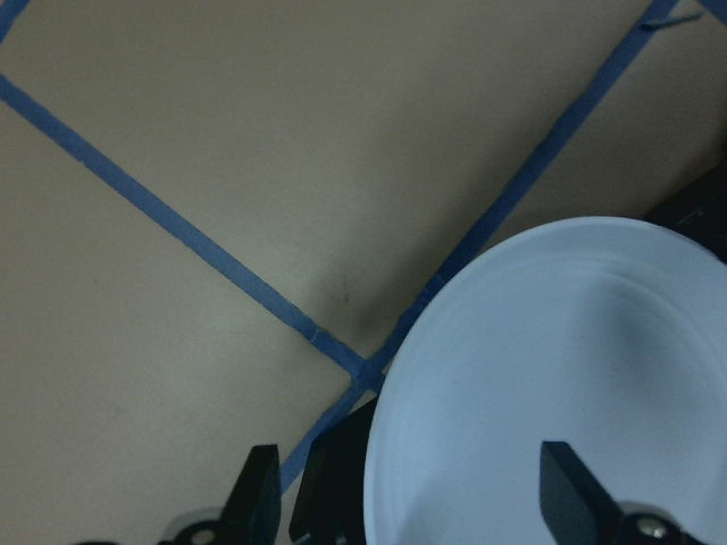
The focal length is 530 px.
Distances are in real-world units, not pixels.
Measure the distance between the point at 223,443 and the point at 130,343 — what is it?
0.067 m

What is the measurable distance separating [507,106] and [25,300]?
0.248 meters

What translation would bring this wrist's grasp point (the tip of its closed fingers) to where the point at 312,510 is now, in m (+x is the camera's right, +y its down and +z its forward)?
(-0.032, 0.030, 0.034)

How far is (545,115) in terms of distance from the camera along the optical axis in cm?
24.6

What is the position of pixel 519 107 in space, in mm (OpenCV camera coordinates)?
(71, -78, 245)

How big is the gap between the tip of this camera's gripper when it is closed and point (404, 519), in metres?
0.059

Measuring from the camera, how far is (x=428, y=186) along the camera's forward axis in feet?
0.816

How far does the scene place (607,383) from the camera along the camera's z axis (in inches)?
9.13

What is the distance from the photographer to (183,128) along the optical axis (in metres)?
0.247

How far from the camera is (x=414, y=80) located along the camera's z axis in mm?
245

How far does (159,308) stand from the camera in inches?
10.02

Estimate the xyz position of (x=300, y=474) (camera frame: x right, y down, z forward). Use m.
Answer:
(-0.033, 0.099, 0.261)

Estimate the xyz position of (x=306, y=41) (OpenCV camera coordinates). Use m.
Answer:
(-0.028, -0.108, 0.243)

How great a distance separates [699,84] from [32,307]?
0.333m

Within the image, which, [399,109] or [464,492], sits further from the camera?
[399,109]

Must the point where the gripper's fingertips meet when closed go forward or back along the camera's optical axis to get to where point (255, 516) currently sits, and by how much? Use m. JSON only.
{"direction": "back", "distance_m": 0.043}

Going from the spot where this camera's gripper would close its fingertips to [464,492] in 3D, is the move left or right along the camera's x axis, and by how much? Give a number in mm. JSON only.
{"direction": "right", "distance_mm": 28}

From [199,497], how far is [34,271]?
136 mm

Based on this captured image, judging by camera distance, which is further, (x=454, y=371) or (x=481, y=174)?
(x=481, y=174)

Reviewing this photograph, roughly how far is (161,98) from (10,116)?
0.071 metres

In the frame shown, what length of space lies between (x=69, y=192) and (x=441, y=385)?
194 millimetres

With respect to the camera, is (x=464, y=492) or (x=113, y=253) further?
(x=113, y=253)

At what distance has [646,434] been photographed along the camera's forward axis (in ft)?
0.772

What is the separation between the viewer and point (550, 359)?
0.745 ft

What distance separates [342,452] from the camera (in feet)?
0.742
